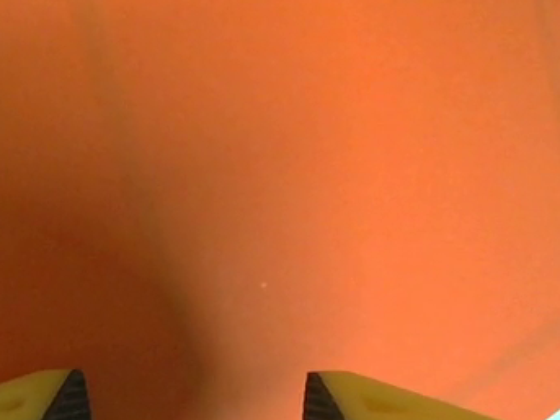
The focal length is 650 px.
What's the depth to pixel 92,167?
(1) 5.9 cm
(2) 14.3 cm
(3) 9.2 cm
(3) 9.2 cm
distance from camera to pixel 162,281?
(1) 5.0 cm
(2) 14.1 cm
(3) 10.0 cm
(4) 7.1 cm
(3) 10.0 cm
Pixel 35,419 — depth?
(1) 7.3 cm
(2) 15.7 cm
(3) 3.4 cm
(1) 7.3 cm
